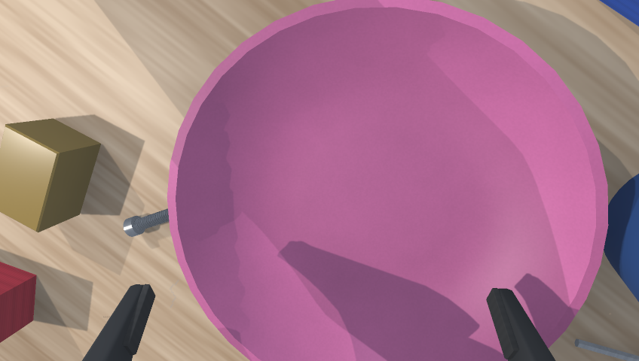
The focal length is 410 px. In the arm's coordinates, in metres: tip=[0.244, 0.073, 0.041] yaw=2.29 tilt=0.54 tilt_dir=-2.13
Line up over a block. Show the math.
Block: pixel (44, 172)
Where the gripper would land: (334, 252)
Offset right in the picture ≈ -0.101 m
Offset up in the picture ≈ 0.030 m
Picture right, in the arm's axes = (cos(yaw), sin(yaw)) = (cos(2.29), sin(2.29)) = (-0.659, 0.752)
Picture up, in the arm's axes = (-sin(yaw), cos(yaw)) = (-0.752, -0.659)
Move = offset right · picture right + offset up · picture up = -0.101 · (-0.659, 0.752) + 0.030 · (-0.752, -0.659) = (0.044, -0.096) m
Target = tip + move = (0.244, 0.073) + (0.044, -0.096) = (0.288, -0.023) m
Distance to move = √(0.044² + (-0.096)²) = 0.106 m
Lined up to begin with (within 0.02 m)? 0.106 ≥ 0.02, so no
